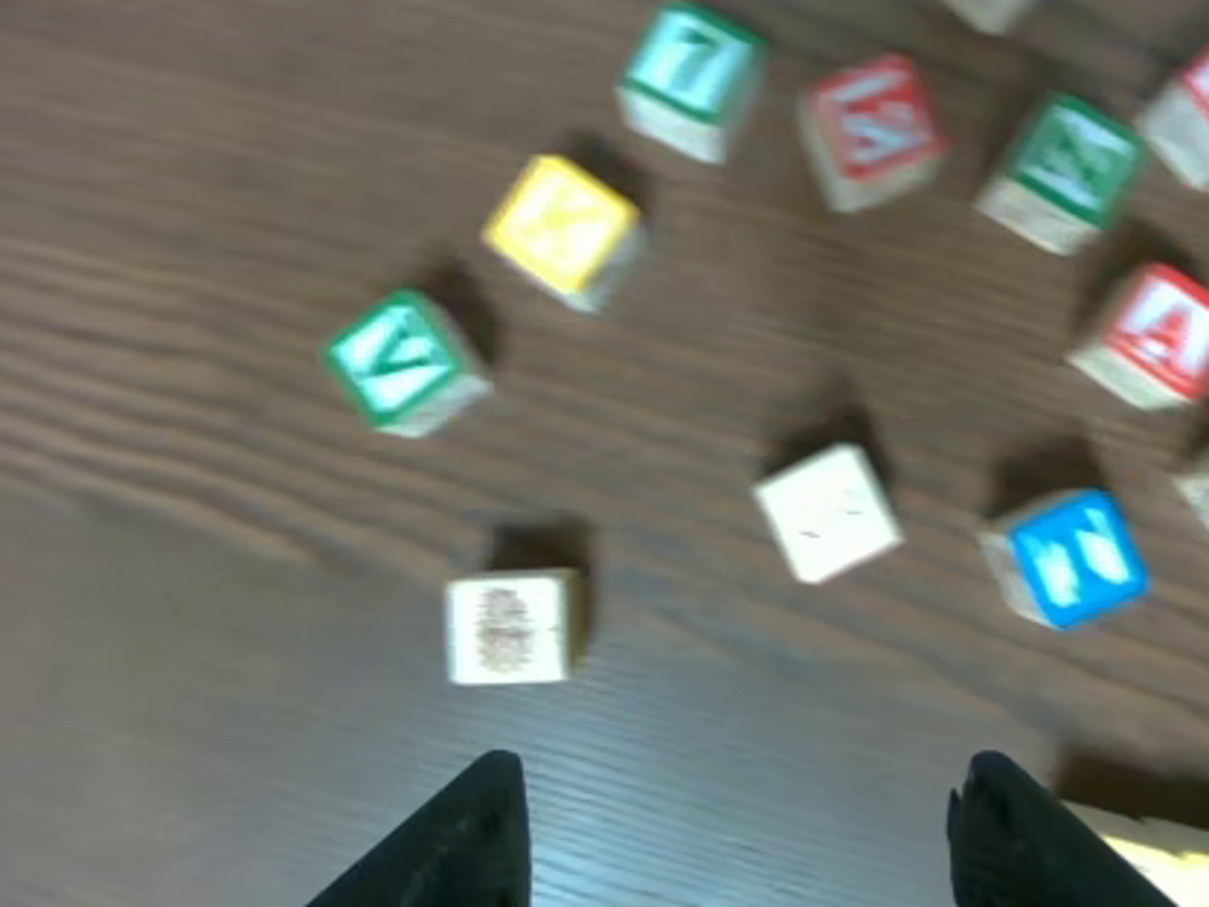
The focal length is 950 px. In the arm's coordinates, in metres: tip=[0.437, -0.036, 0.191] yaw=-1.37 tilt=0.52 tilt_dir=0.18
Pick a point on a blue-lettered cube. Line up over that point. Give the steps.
Blue-lettered cube: at (1065, 562)
Going straight down, the gripper lands at: (718, 622)
Gap right in the picture: about 0.096 m
Gap up in the picture: about 0.020 m
Picture right, in the arm's axes = (cos(yaw), sin(yaw)) = (cos(-1.37), sin(-1.37)) = (0.199, -0.980)
Picture up, in the arm's axes = (-sin(yaw), cos(yaw)) = (0.980, 0.199)
Move = gap right * picture right + gap up * picture up = 0.096 * (0.199, -0.980) + 0.020 * (0.980, 0.199) = (0.039, -0.090) m
Target = tip + move = (0.437, -0.036) + (0.039, -0.090) = (0.476, -0.126) m
Distance to move = sqrt(0.039^2 + (-0.090)^2) = 0.098 m
Lined up already (within 0.02 m)? 0.098 >= 0.02, so no
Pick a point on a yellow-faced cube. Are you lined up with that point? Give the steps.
Yellow-faced cube: at (562, 231)
Going straight down, the gripper lands at: (718, 622)
Gap right in the picture: about -0.046 m
Gap up in the picture: about 0.112 m
Picture right, in the arm's axes = (cos(yaw), sin(yaw)) = (cos(-1.37), sin(-1.37)) = (0.199, -0.980)
Picture up, in the arm's axes = (-sin(yaw), cos(yaw)) = (0.980, 0.199)
Move = gap right * picture right + gap up * picture up = -0.046 * (0.199, -0.980) + 0.112 * (0.980, 0.199) = (0.101, 0.067) m
Target = tip + move = (0.437, -0.036) + (0.101, 0.067) = (0.538, 0.031) m
Distance to move = sqrt(0.101^2 + 0.067^2) = 0.121 m
Lined up (within 0.02 m)? 0.121 >= 0.02, so no
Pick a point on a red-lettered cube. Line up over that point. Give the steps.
Red-lettered cube: at (864, 111)
Going straight down, the gripper lands at: (718, 622)
Gap right in the picture: about 0.039 m
Gap up in the picture: about 0.147 m
Picture right, in the arm's axes = (cos(yaw), sin(yaw)) = (cos(-1.37), sin(-1.37)) = (0.199, -0.980)
Picture up, in the arm's axes = (-sin(yaw), cos(yaw)) = (0.980, 0.199)
Move = gap right * picture right + gap up * picture up = 0.039 * (0.199, -0.980) + 0.147 * (0.980, 0.199) = (0.152, -0.009) m
Target = tip + move = (0.437, -0.036) + (0.152, -0.009) = (0.589, -0.045) m
Distance to move = sqrt(0.152^2 + (-0.009)^2) = 0.152 m
Lined up already (within 0.02 m)? 0.152 >= 0.02, so no
